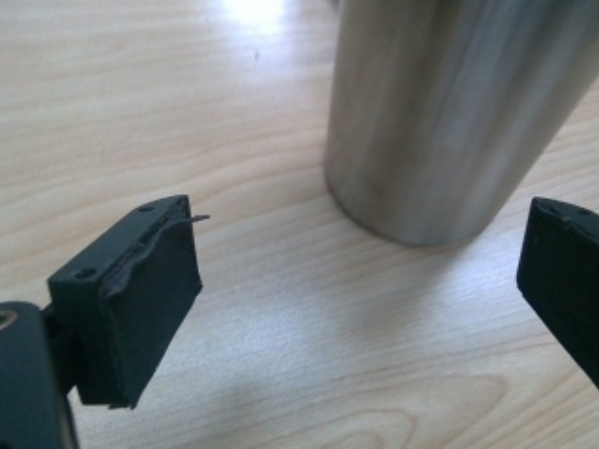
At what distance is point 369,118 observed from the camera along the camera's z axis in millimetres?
134

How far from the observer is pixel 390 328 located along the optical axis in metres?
0.154

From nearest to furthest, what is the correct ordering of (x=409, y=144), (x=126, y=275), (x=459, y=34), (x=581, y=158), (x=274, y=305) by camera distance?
1. (x=126, y=275)
2. (x=459, y=34)
3. (x=409, y=144)
4. (x=274, y=305)
5. (x=581, y=158)

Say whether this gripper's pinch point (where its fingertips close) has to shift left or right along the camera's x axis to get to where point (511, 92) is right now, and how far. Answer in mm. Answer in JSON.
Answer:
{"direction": "right", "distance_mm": 38}

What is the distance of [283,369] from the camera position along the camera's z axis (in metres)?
0.146

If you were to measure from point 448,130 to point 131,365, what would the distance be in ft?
0.335

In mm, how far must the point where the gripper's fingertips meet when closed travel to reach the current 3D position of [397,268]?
62

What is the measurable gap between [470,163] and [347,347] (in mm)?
79

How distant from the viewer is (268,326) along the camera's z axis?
154 mm

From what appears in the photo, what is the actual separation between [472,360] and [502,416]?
0.068 ft

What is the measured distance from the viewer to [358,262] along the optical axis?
169 millimetres

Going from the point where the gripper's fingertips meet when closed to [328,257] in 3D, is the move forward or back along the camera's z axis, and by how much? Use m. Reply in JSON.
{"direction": "forward", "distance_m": 0.059}

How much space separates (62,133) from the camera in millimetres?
206

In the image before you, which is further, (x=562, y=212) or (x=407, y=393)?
(x=407, y=393)

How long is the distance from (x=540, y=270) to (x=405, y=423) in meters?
0.077

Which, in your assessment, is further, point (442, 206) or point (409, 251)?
point (409, 251)

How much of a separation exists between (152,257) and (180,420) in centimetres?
8.2

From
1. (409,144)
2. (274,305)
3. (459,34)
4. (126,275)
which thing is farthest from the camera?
(274,305)

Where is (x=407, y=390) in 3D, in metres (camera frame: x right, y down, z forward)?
(0.039, 0.059, 0.142)

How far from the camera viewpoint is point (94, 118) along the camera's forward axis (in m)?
0.212

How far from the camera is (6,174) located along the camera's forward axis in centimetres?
19.2

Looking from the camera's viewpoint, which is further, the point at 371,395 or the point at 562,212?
the point at 371,395

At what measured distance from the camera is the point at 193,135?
0.207m

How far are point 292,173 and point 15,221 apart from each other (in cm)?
11.9

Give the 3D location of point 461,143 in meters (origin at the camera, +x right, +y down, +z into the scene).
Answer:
(0.050, -0.025, 0.122)

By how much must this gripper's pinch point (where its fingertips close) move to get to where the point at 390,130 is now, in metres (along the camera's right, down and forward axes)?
(0.010, -0.037, 0.018)

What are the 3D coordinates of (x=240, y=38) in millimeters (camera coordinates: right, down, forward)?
(-36, -116, 255)
